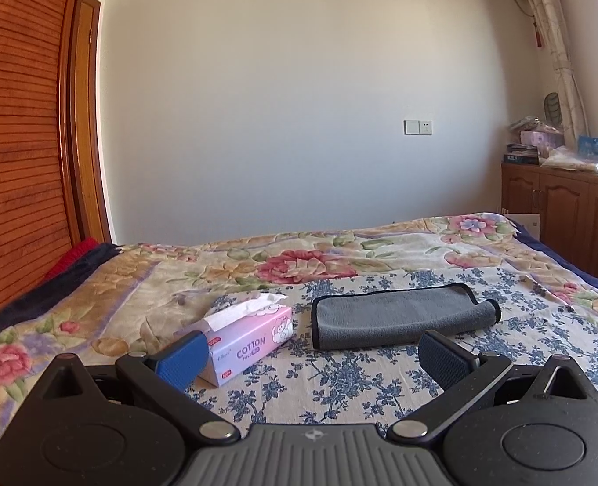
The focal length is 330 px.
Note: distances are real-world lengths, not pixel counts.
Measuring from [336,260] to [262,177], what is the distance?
40.45 inches

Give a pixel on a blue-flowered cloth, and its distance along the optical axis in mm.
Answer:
(356, 375), 380 mm

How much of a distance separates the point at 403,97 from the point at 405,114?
105 mm

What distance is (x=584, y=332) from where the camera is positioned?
1.161 ft

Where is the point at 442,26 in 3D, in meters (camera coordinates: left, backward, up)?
(-0.847, -1.527, 1.336)

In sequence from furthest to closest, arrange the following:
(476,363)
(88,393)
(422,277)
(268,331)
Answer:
(422,277) > (268,331) > (476,363) > (88,393)

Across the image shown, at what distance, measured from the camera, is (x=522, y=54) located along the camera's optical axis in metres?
1.525

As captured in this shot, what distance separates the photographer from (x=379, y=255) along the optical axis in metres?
0.909

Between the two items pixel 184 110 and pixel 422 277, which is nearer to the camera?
pixel 422 277

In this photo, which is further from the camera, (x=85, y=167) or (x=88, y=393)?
(x=85, y=167)

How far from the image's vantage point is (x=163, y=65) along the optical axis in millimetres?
1596

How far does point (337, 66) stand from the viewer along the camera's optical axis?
63.78 inches

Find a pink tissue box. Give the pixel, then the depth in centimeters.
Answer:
(247, 338), 40.5 centimeters

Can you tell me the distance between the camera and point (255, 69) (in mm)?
1622

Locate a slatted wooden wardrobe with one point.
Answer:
(9, 151)

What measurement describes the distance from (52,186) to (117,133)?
1.142 m

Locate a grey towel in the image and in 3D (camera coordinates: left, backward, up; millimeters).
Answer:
[395, 315], at (-156, -504, -117)

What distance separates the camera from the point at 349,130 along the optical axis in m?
1.718

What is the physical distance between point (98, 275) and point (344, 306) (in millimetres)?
633

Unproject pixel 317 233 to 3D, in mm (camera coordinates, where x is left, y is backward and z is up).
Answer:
(-62, -1109, 33)

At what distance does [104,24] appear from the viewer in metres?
1.491
